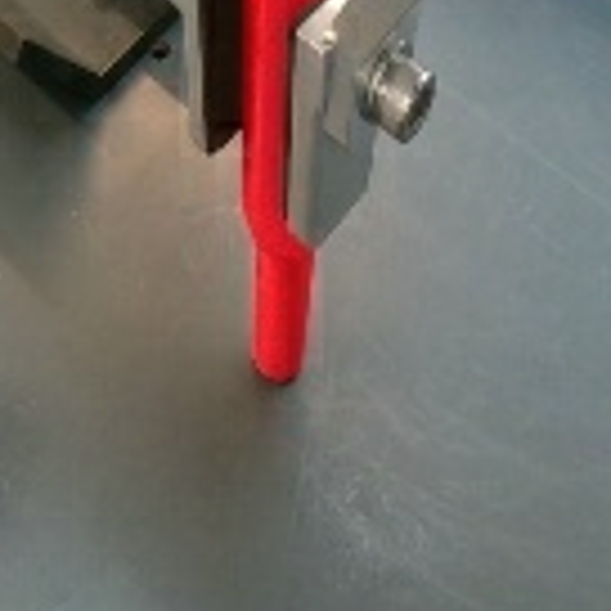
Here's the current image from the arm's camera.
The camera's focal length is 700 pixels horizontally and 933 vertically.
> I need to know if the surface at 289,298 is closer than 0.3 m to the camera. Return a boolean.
True
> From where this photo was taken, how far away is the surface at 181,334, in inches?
8.0
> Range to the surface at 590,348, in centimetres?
21.9
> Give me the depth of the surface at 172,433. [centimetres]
19.1
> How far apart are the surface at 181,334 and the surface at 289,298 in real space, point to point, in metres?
0.040
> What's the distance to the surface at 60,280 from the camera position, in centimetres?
20.6
